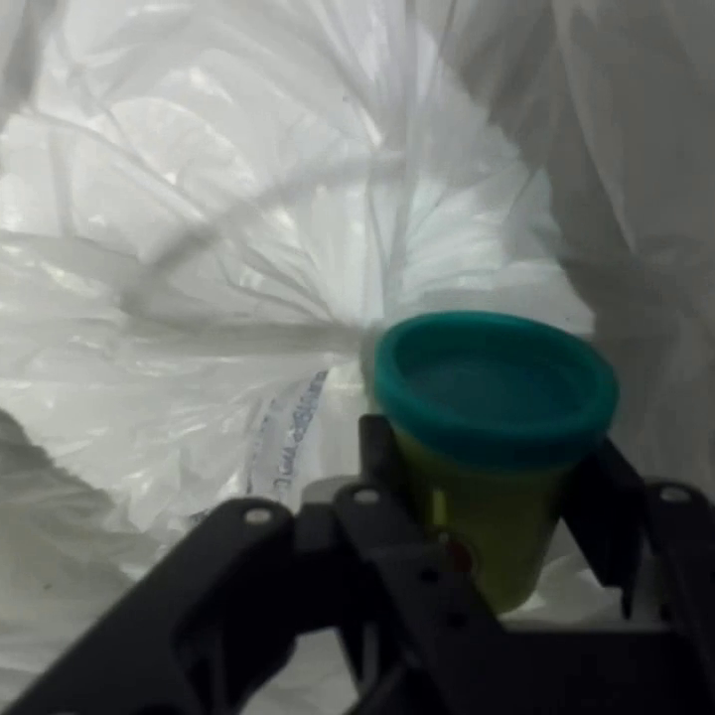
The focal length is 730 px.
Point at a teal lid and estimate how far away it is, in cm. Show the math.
Position in the image: (496, 386)
Edges: (374, 382), (617, 399)
Apparent size = sqrt((617 - 374)^2 + (399 - 382)^2) = 244 px
Physical size ≈ 4.8 cm
Distance from the camera = focal length * physical size / apparent size = 730 * 4.8 / 244 = 14.4 cm
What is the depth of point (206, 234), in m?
0.182
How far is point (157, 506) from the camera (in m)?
0.203
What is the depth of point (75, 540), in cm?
21.1
